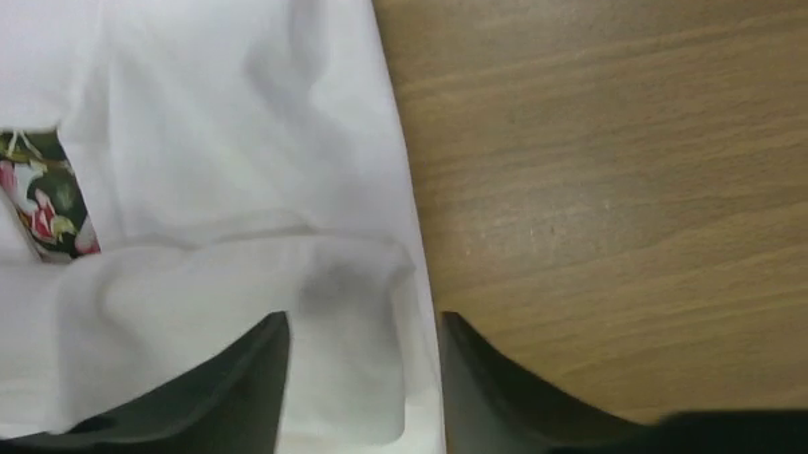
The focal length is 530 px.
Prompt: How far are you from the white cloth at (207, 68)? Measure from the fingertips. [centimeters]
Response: approx. 9.1 centimeters

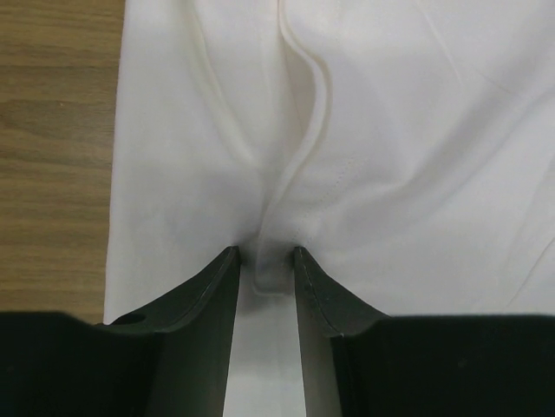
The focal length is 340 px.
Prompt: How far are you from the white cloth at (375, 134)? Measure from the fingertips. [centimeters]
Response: approx. 6.9 centimeters

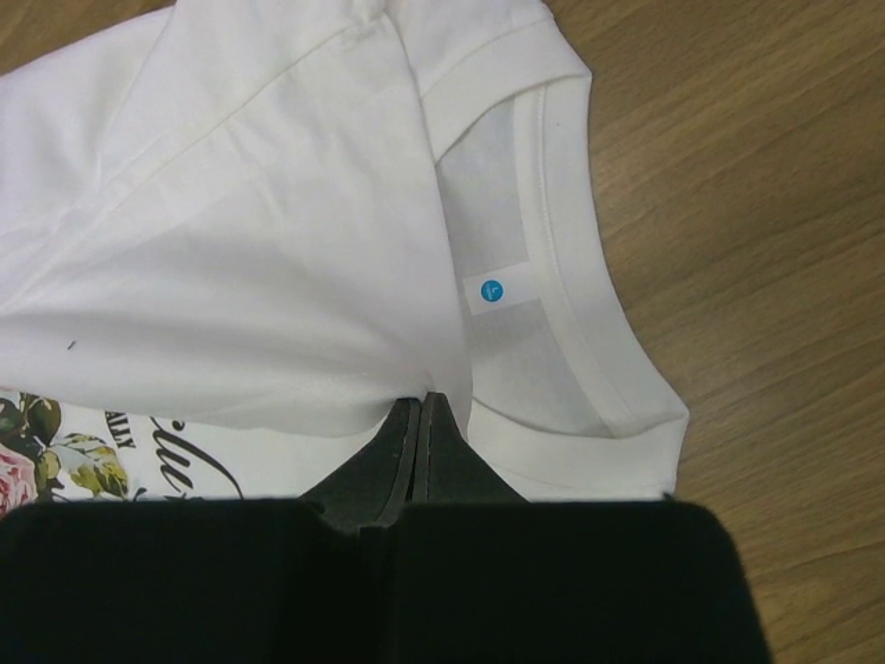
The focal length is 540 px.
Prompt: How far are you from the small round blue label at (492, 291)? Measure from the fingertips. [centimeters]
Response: approx. 8.3 centimeters

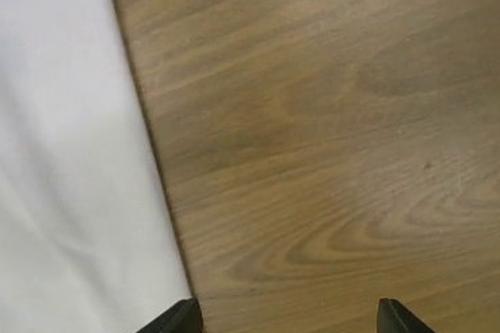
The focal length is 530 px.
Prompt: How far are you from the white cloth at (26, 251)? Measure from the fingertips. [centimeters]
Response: approx. 16.0 centimeters

